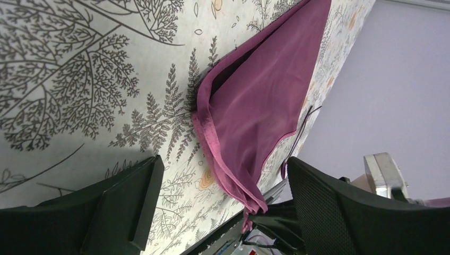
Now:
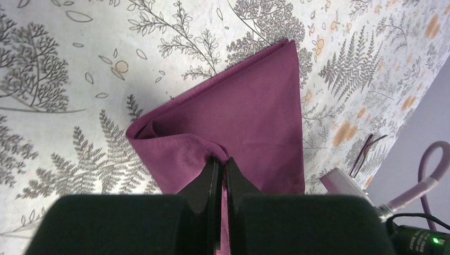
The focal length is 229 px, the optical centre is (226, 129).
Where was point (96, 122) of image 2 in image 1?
[187, 62]
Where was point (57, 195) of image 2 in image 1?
[139, 144]
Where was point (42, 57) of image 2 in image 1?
out of view
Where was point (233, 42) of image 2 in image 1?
[278, 1]
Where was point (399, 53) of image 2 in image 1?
[337, 38]
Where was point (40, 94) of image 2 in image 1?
[159, 18]
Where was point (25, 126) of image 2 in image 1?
[139, 55]
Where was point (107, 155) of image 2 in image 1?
[184, 102]
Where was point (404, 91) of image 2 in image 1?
[330, 72]
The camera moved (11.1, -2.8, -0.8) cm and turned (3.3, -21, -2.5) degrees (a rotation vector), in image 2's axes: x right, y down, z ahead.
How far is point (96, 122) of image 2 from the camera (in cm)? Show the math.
Match in image 1: (187, 62)
Lens distortion: small
Without the rotation = (187, 62) rotated by (-3.3, 21, 2.5) degrees = (275, 76)
Parallax in x = 275 − 96 = 179 px
Pixels from centre = 275 − 226 = 49 px
Depth = (focal length × move right − pixels from centre × move ahead) ÷ parallax = (229 × 11.1 − 49 × (-0.8)) ÷ 179 = (2541.9 − (-39.2)) ÷ 179 = 2581.1 ÷ 179 = 14.4 cm
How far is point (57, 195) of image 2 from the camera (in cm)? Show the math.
Match in image 1: (139, 144)
Lens distortion: small
Without the rotation = (139, 144) rotated by (-3.3, 21, 2.5) degrees = (226, 154)
Parallax in x = 226 − 57 = 169 px
Pixels from centre = 226 − 226 = 0 px
Depth = (focal length × move right − pixels from centre × move ahead) ÷ parallax = (229 × 11.1 − 0 × (-0.8)) ÷ 169 = (2541.9 − 0) ÷ 169 = 2541.9 ÷ 169 = 15.0 cm
